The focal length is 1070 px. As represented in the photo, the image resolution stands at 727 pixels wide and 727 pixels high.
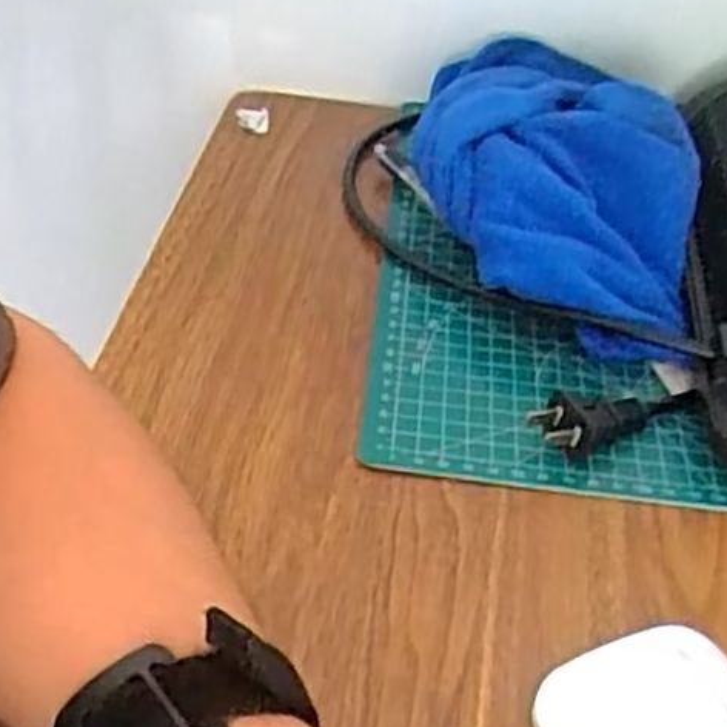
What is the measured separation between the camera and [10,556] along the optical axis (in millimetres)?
297

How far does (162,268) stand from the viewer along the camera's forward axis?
1.644 feet

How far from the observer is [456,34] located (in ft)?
2.130

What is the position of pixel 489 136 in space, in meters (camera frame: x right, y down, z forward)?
(0.058, -0.105, 0.495)

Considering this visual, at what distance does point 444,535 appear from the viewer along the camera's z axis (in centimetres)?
39.9

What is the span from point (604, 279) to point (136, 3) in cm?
48.0

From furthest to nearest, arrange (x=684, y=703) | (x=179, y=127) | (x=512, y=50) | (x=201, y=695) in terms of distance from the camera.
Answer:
(x=179, y=127) > (x=512, y=50) > (x=684, y=703) > (x=201, y=695)

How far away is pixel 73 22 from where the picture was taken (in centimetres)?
85.3

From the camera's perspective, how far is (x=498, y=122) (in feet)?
1.671

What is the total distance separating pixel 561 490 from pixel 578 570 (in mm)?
39

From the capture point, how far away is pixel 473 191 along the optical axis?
507 mm

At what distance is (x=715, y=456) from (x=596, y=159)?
5.93 inches

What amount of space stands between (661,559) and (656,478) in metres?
0.039

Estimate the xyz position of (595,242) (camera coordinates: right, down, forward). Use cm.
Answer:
(10.5, -5.5, 48.3)

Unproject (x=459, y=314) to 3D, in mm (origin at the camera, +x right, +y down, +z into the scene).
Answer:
(44, -22, 485)

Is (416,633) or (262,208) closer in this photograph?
(416,633)

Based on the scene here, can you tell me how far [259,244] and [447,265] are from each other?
0.092 m

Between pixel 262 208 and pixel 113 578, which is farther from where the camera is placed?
pixel 262 208

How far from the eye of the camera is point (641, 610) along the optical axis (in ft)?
1.254

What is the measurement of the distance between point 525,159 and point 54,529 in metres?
0.292

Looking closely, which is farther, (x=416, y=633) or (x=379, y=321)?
(x=379, y=321)

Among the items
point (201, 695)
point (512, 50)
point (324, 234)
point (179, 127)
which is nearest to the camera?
point (201, 695)

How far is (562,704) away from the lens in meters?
0.340
